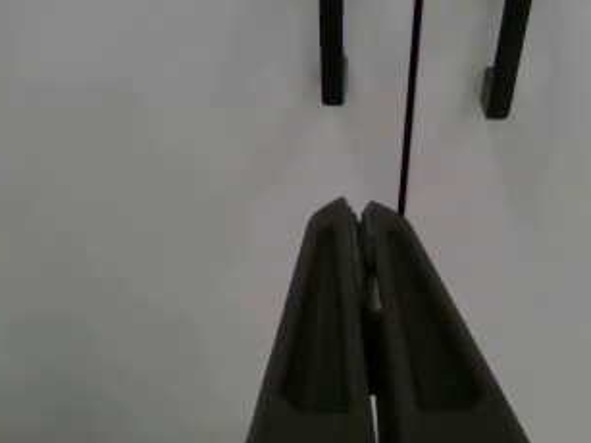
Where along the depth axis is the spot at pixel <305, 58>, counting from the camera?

309 millimeters

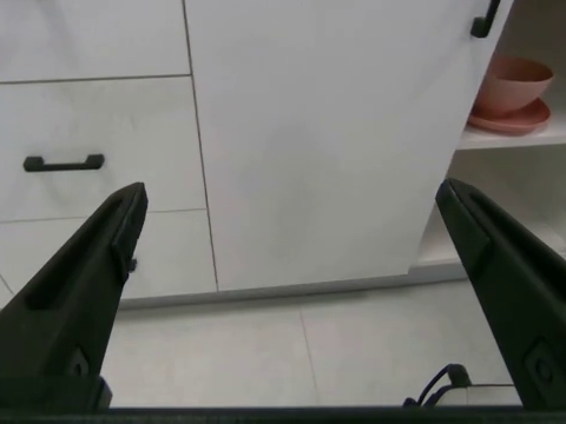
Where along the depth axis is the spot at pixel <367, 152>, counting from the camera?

569 millimeters

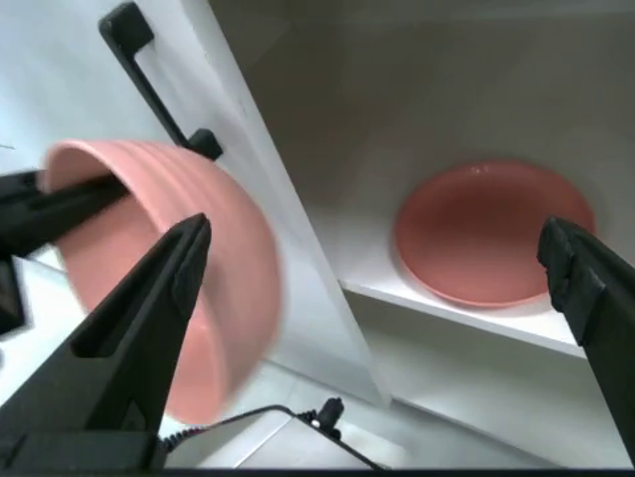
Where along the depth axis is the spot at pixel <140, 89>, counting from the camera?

244 millimeters

